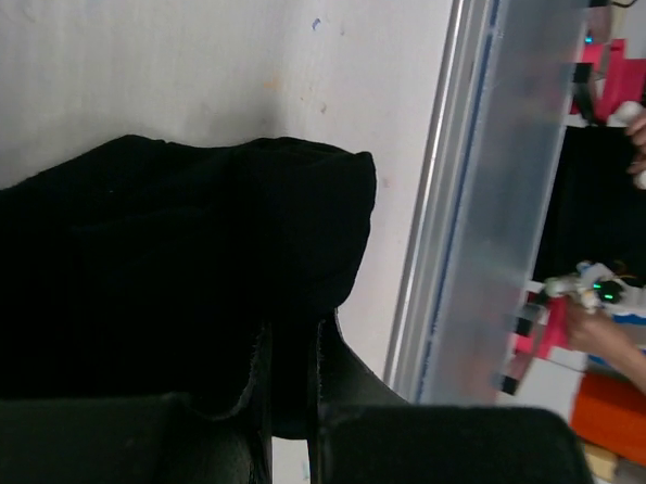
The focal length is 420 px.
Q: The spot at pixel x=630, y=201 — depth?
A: 81.1 centimetres or so.
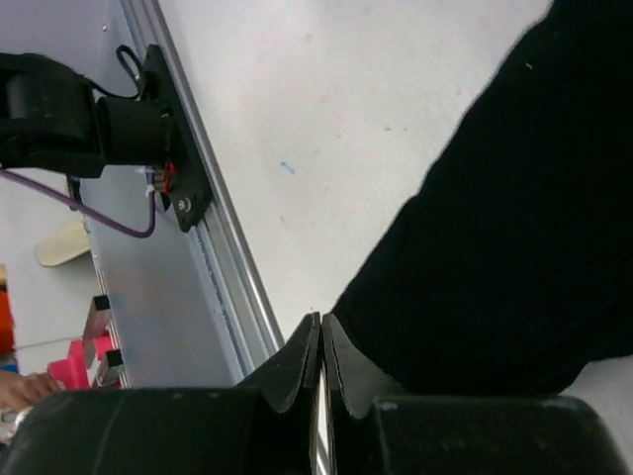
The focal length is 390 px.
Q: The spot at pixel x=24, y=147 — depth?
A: 30.0 centimetres or so.
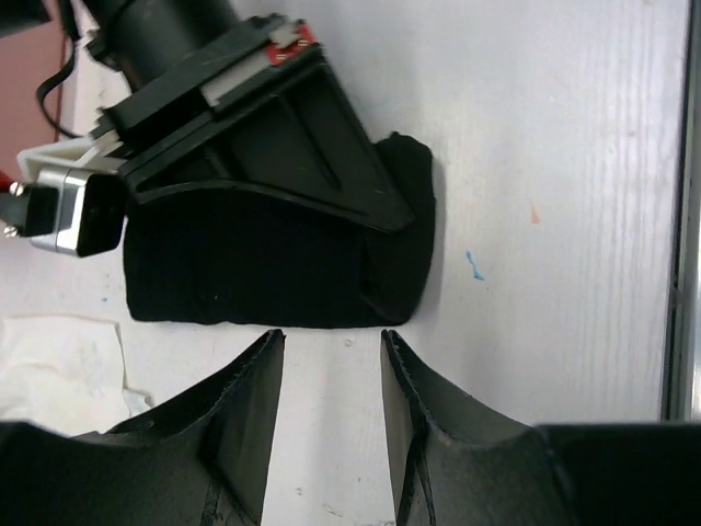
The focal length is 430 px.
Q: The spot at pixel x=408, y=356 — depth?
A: 11.7 centimetres or so.
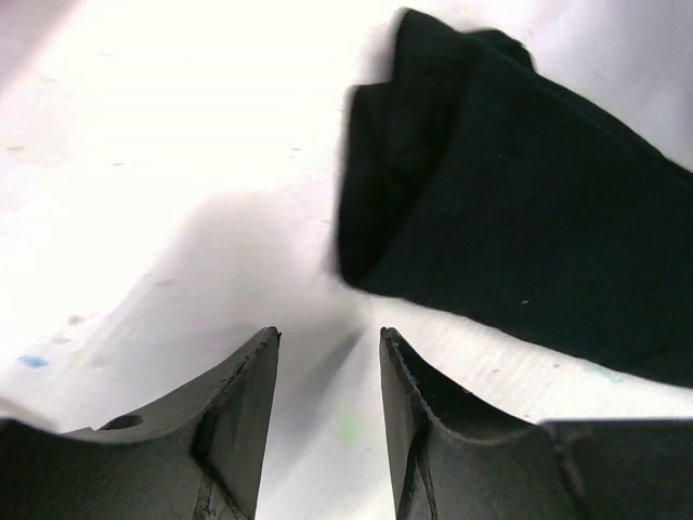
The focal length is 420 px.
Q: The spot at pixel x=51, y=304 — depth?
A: 13.4 centimetres or so.
